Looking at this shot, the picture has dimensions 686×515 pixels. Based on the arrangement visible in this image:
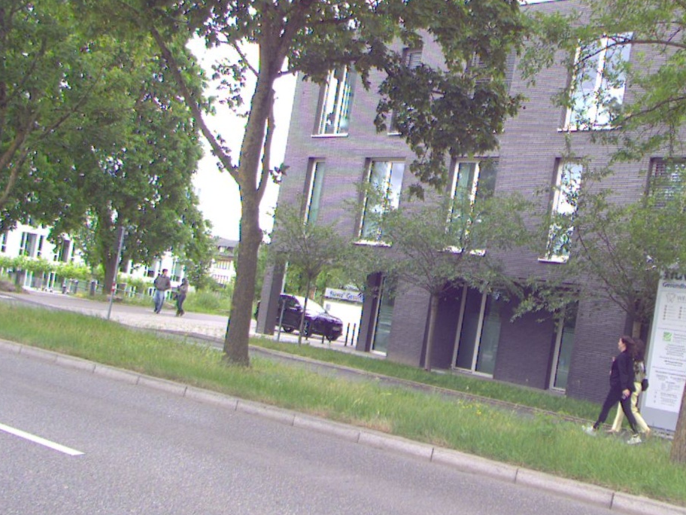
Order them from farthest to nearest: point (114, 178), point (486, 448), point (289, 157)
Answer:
point (114, 178), point (289, 157), point (486, 448)

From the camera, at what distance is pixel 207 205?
41.5 m

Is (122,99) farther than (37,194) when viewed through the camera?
No

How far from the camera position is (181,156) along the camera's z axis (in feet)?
119

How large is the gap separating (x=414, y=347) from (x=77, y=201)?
20.9m

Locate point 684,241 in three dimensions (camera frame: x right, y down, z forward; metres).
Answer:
(6.13, -0.31, 12.68)

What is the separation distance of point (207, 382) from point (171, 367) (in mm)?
1165

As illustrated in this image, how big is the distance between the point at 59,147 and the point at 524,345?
13270 millimetres

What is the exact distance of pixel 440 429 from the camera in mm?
8491

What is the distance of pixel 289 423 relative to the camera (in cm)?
906

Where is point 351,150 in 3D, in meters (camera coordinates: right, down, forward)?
(0.38, -3.37, 25.21)

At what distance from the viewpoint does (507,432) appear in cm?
921

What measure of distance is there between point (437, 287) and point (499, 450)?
1064cm

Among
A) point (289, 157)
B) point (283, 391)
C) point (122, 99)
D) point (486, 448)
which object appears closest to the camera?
point (486, 448)

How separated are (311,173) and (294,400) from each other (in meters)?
17.7

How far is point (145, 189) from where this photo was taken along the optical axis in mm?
35397

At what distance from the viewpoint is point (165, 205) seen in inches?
1477

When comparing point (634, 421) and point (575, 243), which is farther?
point (575, 243)

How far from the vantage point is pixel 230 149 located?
41.9 feet

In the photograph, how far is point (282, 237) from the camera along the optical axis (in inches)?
875

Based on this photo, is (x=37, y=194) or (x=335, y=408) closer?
(x=335, y=408)

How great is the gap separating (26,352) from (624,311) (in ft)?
39.0

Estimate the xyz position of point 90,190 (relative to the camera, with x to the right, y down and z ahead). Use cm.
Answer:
(-1192, -301, 3827)
